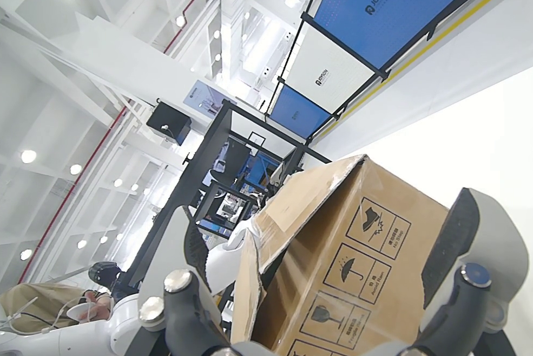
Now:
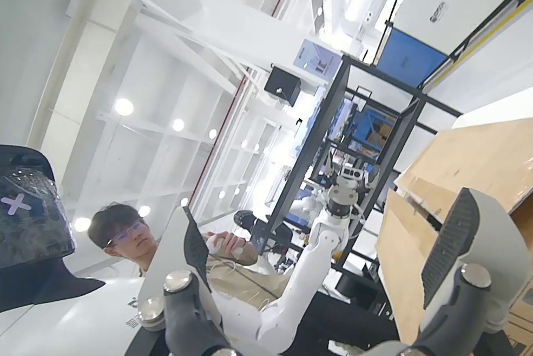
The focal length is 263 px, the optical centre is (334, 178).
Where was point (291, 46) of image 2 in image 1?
[182, 85]
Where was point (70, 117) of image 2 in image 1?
out of view
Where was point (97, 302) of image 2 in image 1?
out of view
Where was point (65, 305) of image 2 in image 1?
out of view
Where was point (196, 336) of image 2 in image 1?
on the gripper
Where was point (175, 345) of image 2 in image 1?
on the gripper
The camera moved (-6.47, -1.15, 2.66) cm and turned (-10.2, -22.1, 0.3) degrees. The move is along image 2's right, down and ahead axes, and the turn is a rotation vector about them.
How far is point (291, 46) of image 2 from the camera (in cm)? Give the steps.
In image 1: (182, 85)
Lens distortion: small
Without the rotation = (182, 85) rotated by (10.2, 22.1, -0.3) degrees = (291, 45)
Shift in y = 45 - 46 = -1 px, too small to triangulate
Depth by eye ≈ 395.3 cm
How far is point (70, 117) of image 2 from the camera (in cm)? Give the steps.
In image 1: out of view, so can't triangulate
Depth by eye ≈ 303.7 cm
